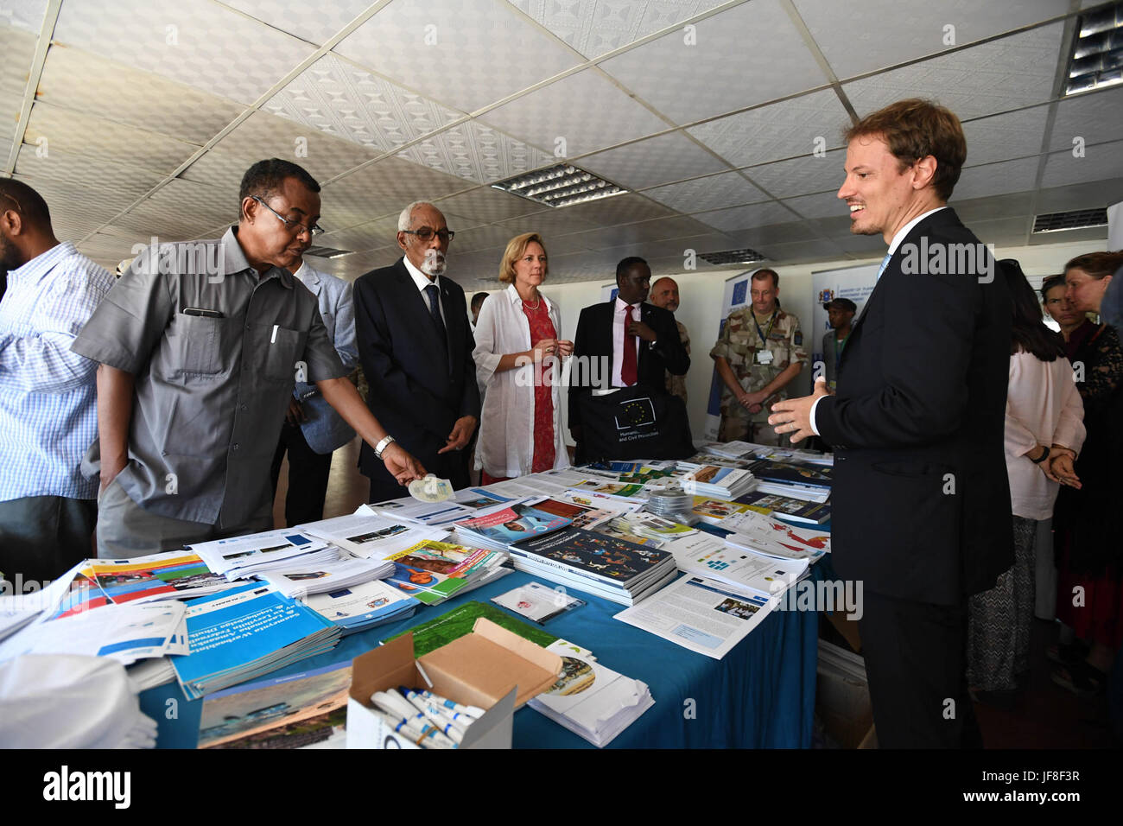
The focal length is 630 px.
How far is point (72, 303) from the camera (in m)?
1.796
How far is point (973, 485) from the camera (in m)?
1.268
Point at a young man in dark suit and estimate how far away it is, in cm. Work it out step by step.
Pixel: (917, 424)
Edge pixels: (913, 100), (922, 743)
Apparent size = sqrt((922 - 913)^2 + (743 - 100)^2) = 643 px
Physical size: about 129.9 cm
Distance = focal length * physical size / apparent size = 630 * 129.9 / 643 = 127.3 cm
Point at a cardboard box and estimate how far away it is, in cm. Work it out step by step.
Pixel: (453, 677)
Edge pixels: (347, 702), (561, 664)
Apparent size = sqrt((561 - 347)^2 + (702 - 664)^2) = 217 px
Physical size: about 30.0 cm
Distance = focal length * physical size / apparent size = 630 * 30.0 / 217 = 87.1 cm
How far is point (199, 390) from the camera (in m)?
1.609
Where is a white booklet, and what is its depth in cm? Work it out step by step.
Pixel: (700, 615)
Edge pixels: (616, 615), (767, 615)
Apparent size = 767 - 616 = 151 px
Physical size: about 30.5 cm
Distance = focal length * physical size / apparent size = 630 * 30.5 / 151 = 127.3 cm
